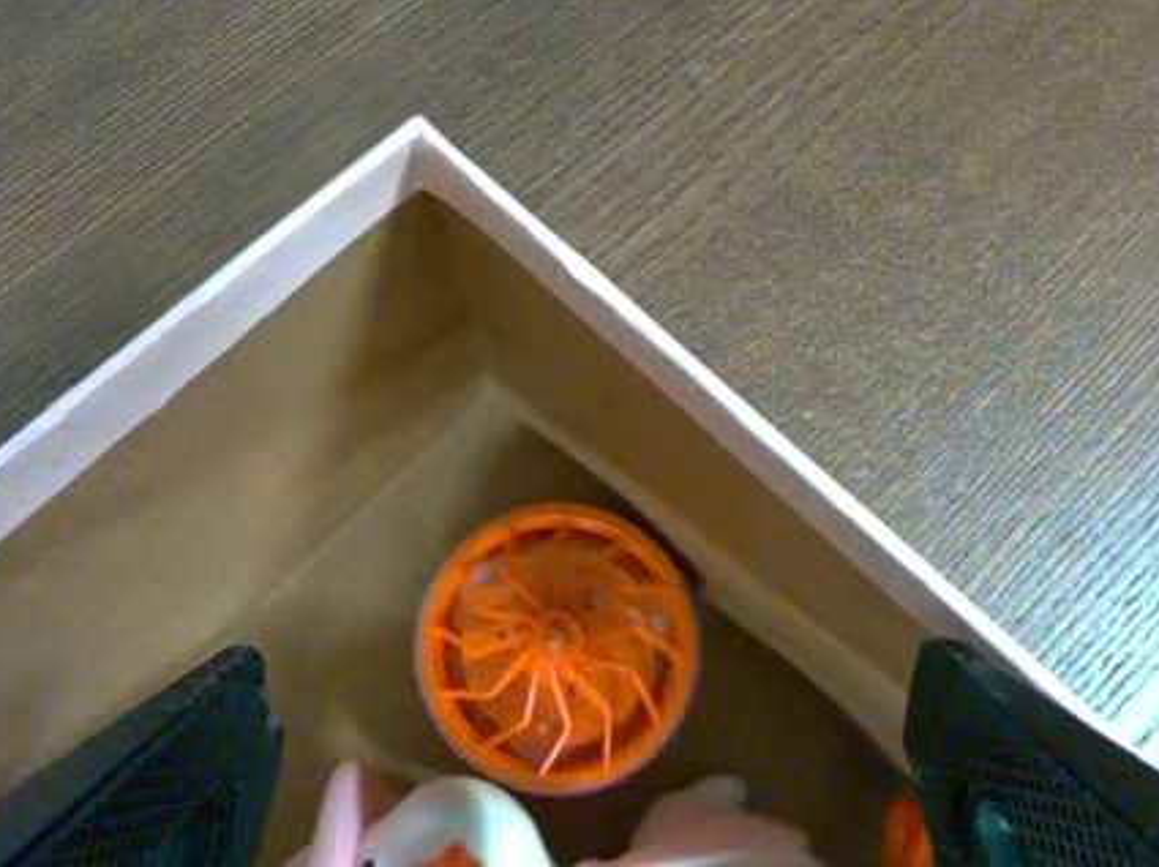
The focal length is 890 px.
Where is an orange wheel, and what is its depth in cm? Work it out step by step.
Location: (557, 639)
Endpoints: (557, 505), (557, 792)
Size in pixels = 792 - 505 = 287 px
Physical size ≈ 5.0 cm
Depth = focal length · physical size / size in pixels = 890 · 5.0 / 287 = 15.5 cm
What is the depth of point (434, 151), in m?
0.118
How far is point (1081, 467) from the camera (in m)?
0.204
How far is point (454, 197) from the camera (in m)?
0.128
